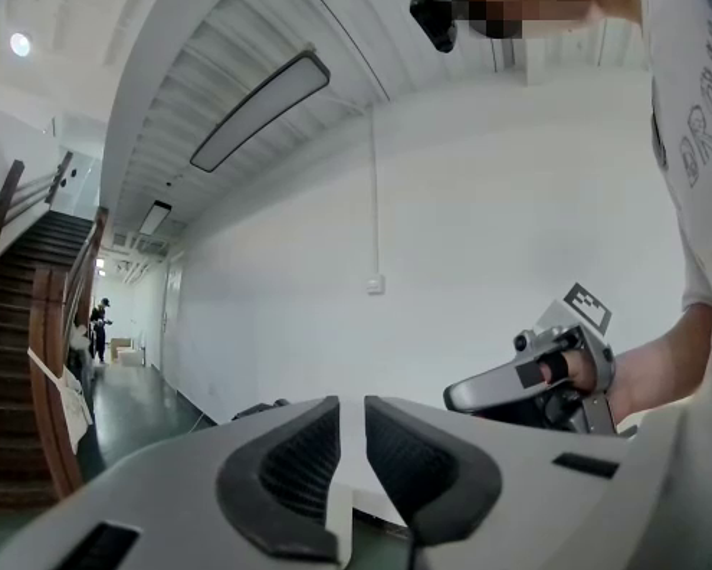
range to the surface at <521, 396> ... 0.14 m.
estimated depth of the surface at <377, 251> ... 1.10 m.
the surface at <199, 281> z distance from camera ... 2.22 m.
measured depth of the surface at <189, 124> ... 1.22 m.
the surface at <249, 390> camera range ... 1.45 m.
